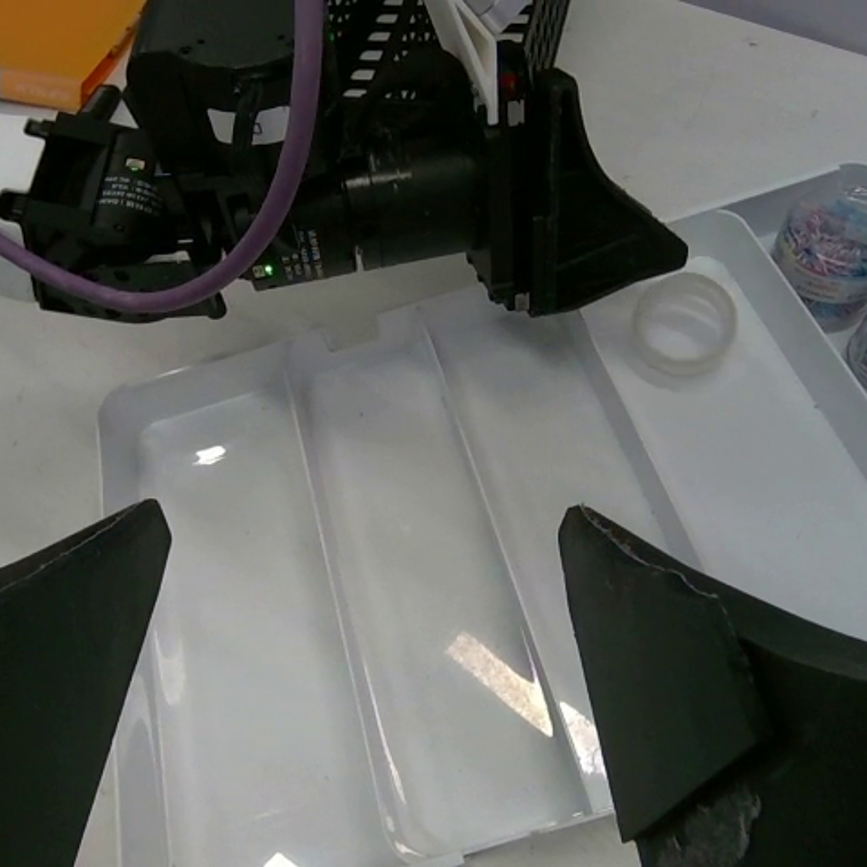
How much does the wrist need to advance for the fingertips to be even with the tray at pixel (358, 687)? ~0.039 m
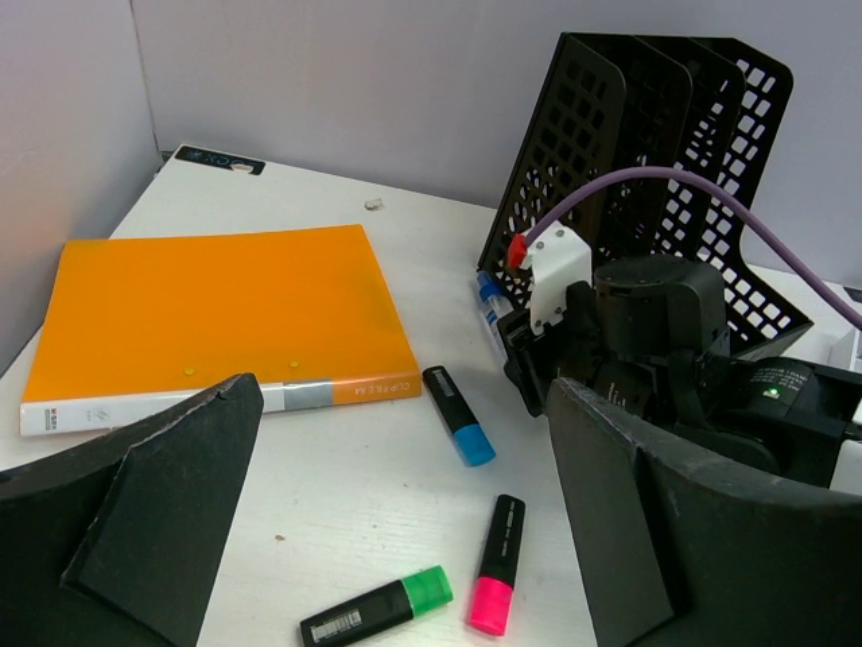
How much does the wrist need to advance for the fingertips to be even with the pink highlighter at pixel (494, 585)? ~0.015 m
